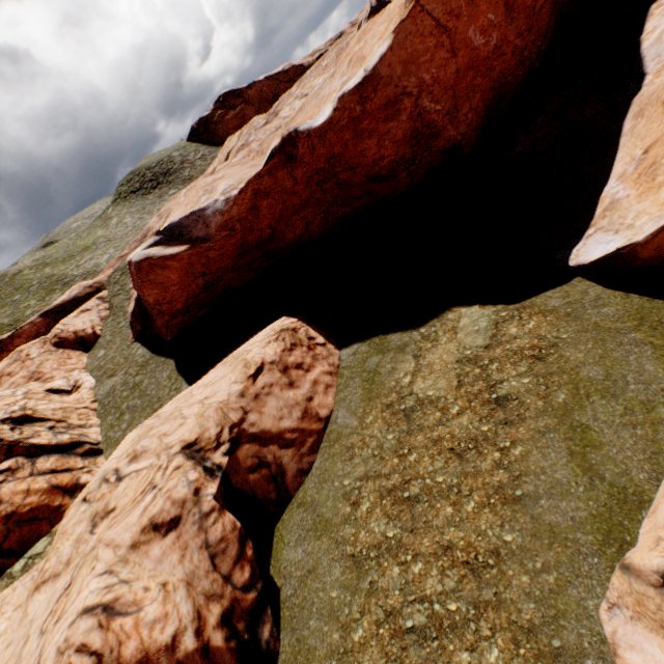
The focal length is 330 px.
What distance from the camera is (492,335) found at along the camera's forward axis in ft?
40.8

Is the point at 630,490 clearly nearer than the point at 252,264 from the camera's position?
Yes

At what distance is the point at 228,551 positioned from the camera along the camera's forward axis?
9.52m

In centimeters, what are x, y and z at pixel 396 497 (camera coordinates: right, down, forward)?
(200, 510, 1023)

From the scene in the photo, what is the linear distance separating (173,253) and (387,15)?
16985mm

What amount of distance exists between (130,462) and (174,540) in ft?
14.3

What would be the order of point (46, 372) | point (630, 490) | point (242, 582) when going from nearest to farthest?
1. point (630, 490)
2. point (242, 582)
3. point (46, 372)

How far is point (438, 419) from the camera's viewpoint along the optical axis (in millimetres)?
11305

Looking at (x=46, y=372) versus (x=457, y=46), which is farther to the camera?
(x=46, y=372)

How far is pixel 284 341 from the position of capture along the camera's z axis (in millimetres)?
14844

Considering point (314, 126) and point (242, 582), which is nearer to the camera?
point (242, 582)

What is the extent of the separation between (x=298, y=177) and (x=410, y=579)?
17.8m

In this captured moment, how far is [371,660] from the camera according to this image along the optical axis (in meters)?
7.93

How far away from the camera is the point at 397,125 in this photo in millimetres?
16656

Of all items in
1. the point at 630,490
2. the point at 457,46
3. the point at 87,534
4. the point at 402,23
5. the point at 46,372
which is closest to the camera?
the point at 630,490

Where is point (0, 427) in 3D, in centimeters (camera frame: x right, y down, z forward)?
(-1660, 481, 1662)

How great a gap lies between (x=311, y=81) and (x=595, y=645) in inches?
1893

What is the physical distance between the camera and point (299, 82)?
41312mm

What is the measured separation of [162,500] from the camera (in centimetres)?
977

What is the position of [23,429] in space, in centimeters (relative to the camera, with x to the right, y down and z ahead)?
(-1579, 496, 1698)

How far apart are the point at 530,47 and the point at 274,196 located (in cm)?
1784

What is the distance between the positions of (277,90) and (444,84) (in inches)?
1888

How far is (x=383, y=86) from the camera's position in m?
15.2
